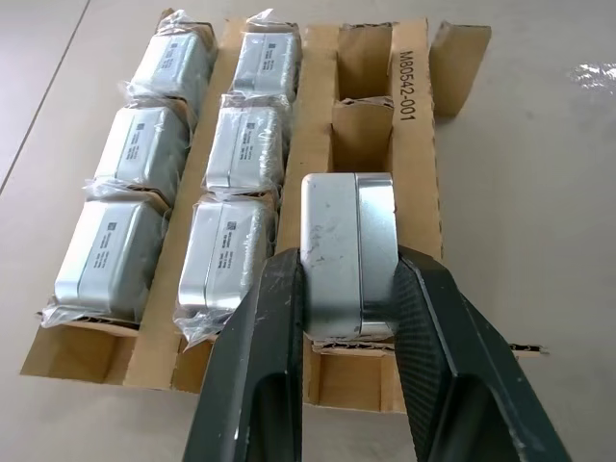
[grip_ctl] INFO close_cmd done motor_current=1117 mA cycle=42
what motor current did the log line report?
The log reported a motor current of 1117 mA.

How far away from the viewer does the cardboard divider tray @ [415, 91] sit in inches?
approximately 6.5 in

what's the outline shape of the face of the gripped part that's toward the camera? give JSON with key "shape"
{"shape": "rounded rectangle"}

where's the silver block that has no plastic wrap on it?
It's between the two black gripper jaws, above the right-hand part of the cardboard tray.

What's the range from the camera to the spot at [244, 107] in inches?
approximately 6.0 in

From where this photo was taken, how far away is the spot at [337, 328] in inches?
approximately 3.4 in

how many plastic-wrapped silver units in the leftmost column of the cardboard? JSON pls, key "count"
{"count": 3}

